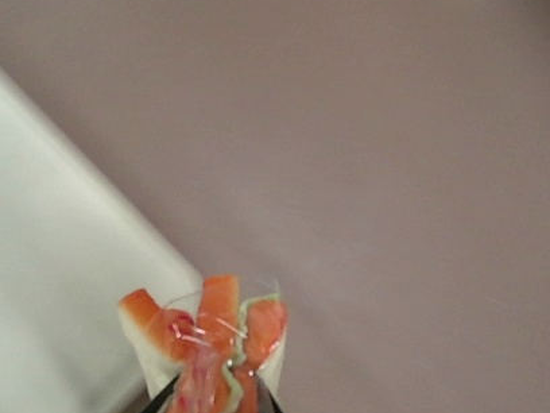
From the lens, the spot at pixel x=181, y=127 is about 14.7 inches away.
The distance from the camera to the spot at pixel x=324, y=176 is 15.2 inches.
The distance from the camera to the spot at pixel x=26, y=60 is 14.1 inches.
